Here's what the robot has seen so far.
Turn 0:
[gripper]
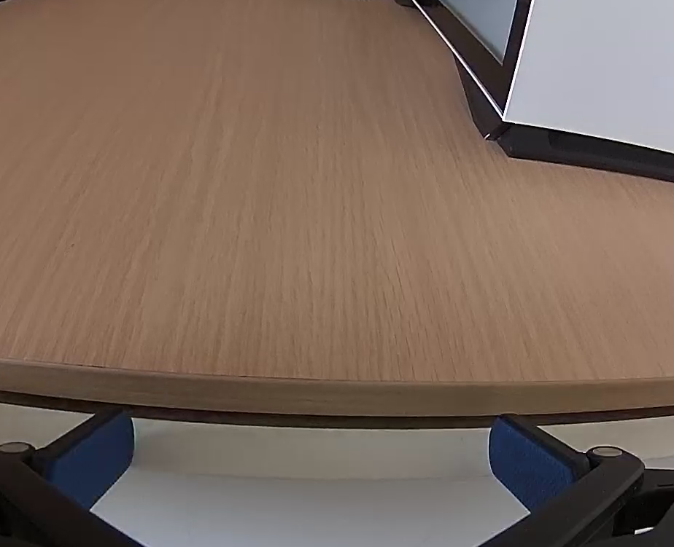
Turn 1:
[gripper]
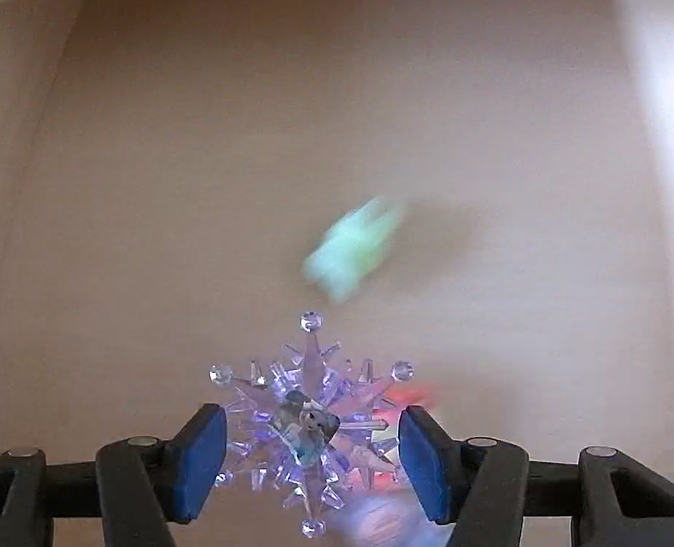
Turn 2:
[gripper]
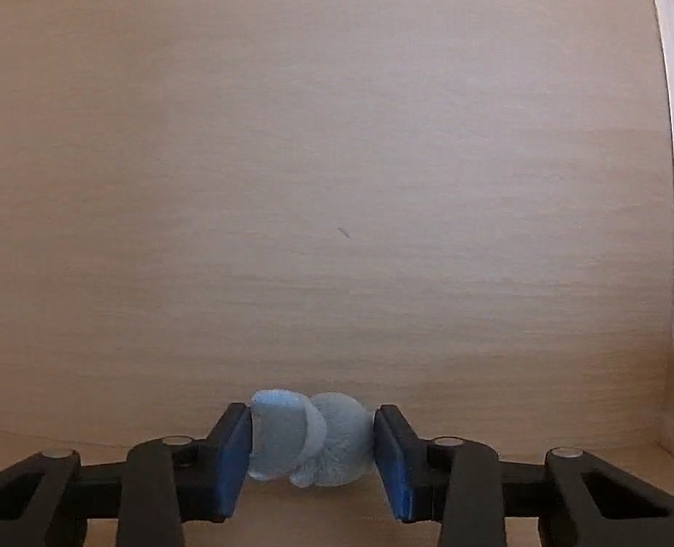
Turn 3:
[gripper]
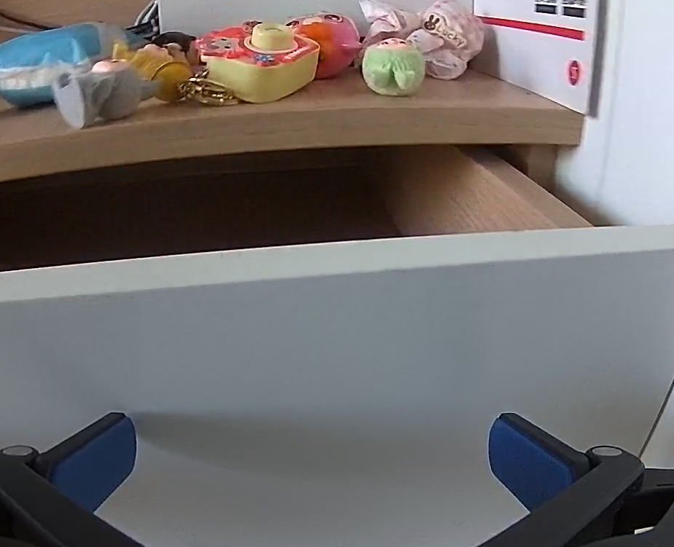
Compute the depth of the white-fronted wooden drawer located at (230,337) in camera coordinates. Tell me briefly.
123 mm or so.
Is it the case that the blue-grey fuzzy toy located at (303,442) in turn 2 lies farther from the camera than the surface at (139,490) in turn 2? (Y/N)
Y
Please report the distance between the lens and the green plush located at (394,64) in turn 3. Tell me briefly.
Somewhere near 238 mm.
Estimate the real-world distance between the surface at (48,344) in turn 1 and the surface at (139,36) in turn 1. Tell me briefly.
~193 mm
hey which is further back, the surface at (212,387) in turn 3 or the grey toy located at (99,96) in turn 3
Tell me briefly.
Farther: the grey toy located at (99,96) in turn 3
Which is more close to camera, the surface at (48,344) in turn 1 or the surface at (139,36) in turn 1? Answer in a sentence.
That's the surface at (48,344) in turn 1.
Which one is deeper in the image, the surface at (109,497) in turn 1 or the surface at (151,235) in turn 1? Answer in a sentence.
The surface at (151,235) in turn 1 is deeper.
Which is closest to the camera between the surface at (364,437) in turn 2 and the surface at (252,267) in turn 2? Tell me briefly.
The surface at (364,437) in turn 2.
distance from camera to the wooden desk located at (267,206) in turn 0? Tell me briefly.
227 mm, roughly.
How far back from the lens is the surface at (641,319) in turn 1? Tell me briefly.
Approximately 257 mm.
